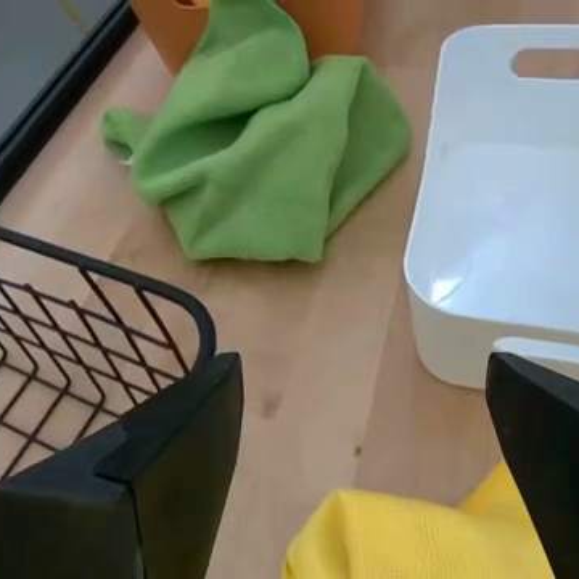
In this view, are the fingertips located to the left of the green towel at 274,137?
Nope
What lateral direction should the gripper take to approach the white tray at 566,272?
Right
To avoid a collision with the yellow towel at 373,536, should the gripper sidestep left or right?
Left
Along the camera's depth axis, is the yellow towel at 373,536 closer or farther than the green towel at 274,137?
Closer
